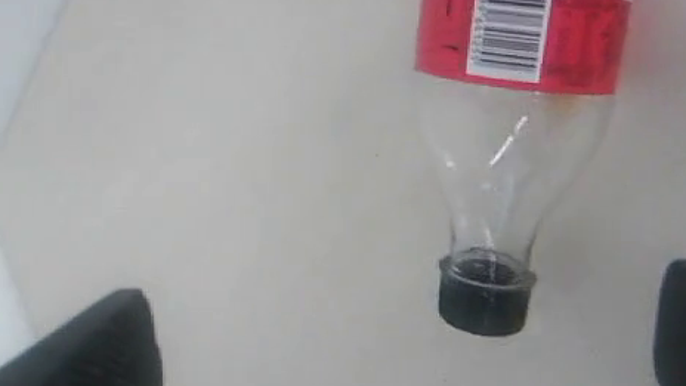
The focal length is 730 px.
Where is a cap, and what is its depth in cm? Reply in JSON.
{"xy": [482, 292], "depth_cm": 23.1}
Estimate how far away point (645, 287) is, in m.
0.24
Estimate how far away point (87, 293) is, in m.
0.51
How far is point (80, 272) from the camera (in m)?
0.51
